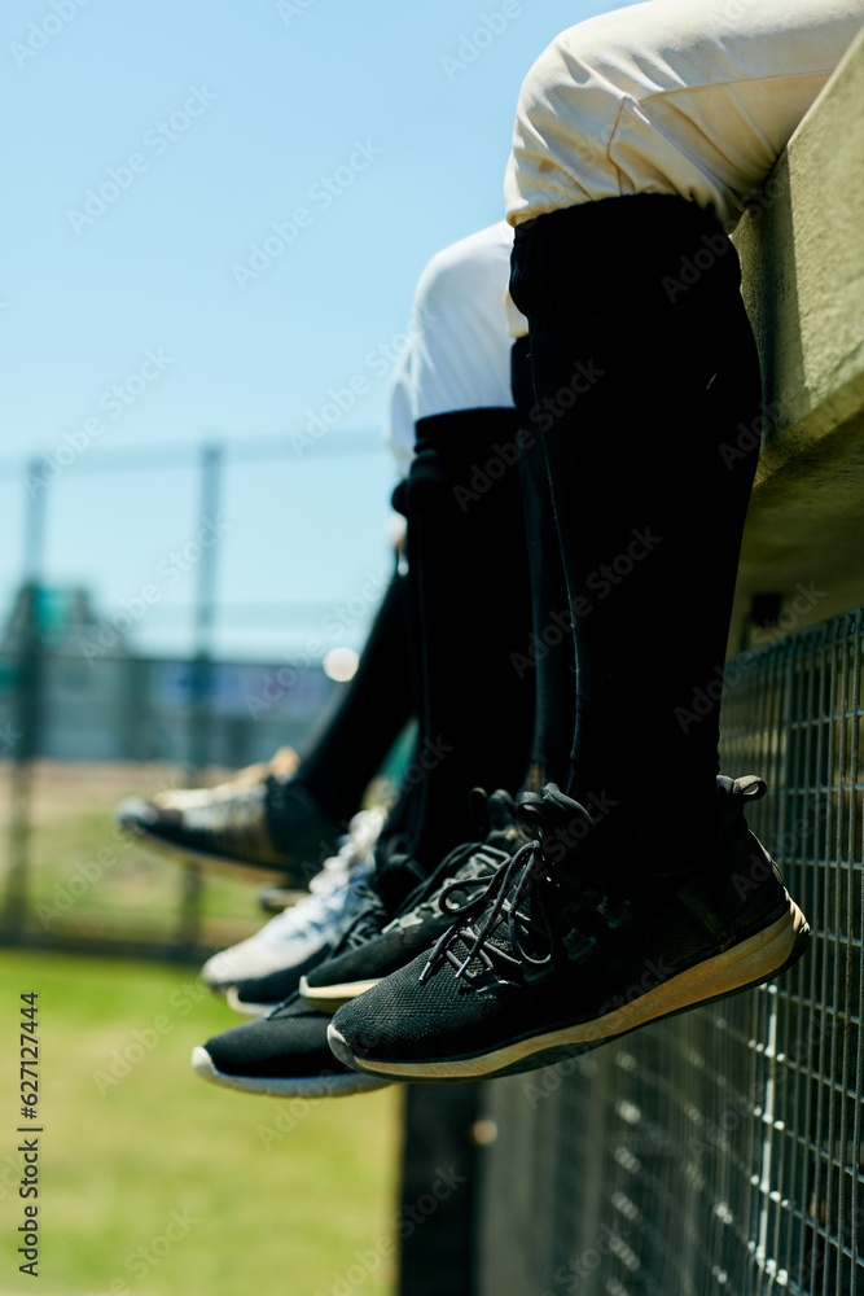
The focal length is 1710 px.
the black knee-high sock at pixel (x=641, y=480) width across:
4.2 inches.
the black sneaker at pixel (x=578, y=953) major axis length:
10.6 inches.
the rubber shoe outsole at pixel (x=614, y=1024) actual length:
10.5 inches.
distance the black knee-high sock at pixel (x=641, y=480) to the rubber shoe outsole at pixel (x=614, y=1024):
12.1 inches.
